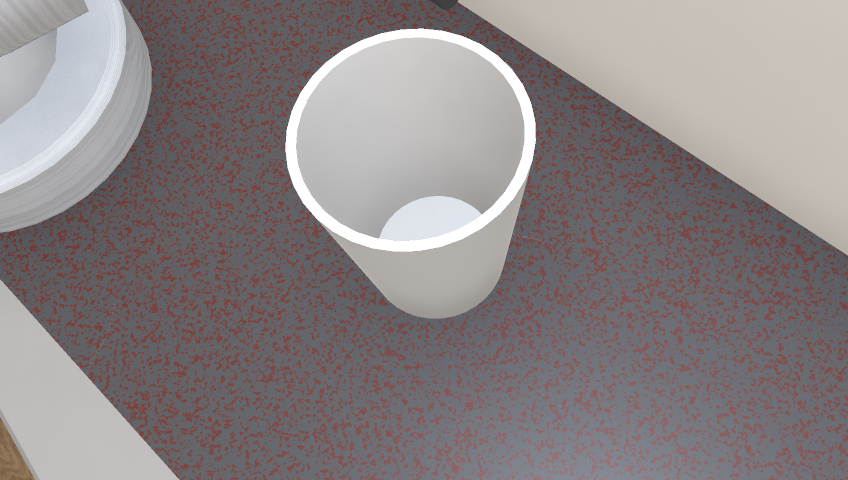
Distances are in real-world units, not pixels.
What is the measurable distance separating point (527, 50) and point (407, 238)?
3.60 inches

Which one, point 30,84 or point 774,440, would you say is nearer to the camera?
point 774,440

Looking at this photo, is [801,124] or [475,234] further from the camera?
[801,124]

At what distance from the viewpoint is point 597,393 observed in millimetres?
326

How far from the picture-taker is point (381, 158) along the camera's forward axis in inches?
12.82

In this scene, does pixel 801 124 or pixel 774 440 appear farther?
pixel 774 440

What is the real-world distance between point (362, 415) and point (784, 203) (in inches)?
6.23

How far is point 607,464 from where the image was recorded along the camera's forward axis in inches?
12.49

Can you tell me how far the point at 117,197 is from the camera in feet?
1.223

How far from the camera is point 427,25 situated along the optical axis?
0.389 m

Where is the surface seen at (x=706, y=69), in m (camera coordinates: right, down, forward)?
(0.086, -0.052, 0.298)

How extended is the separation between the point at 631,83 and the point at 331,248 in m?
0.121

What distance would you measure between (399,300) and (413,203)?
4.6cm

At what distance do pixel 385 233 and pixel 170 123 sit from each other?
10.1cm

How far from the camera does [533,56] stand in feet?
1.242

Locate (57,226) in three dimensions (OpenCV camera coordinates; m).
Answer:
(-0.139, -0.005, 0.370)

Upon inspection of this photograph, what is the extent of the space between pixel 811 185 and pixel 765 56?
0.055m

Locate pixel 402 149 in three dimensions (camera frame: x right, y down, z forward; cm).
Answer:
(-0.7, -3.0, 32.7)

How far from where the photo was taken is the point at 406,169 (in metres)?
0.338

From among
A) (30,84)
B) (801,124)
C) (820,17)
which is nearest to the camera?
(820,17)

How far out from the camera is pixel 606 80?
345 mm

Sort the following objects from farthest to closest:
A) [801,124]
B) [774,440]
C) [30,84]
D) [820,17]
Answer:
[30,84] > [774,440] > [801,124] > [820,17]

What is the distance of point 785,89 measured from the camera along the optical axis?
279 millimetres
